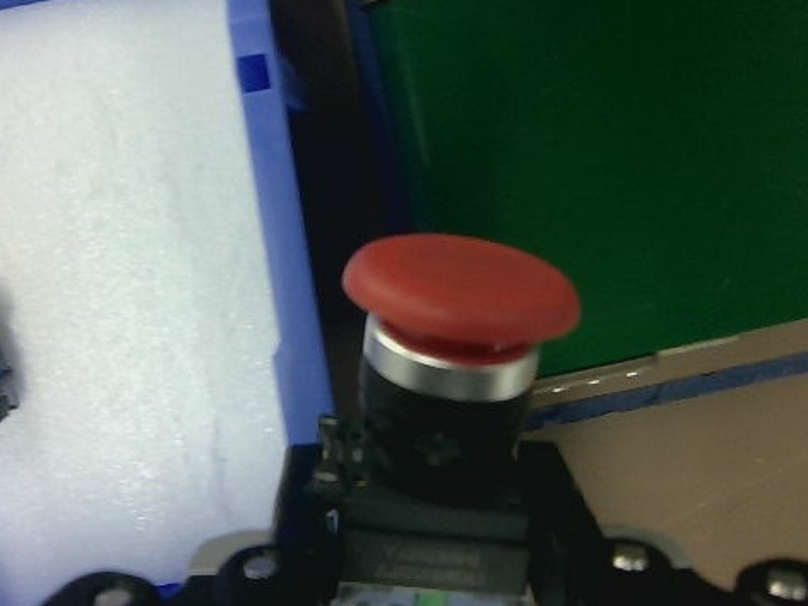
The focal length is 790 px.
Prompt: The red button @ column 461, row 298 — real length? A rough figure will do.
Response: 4 cm

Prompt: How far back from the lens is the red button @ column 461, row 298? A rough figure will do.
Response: 13 cm

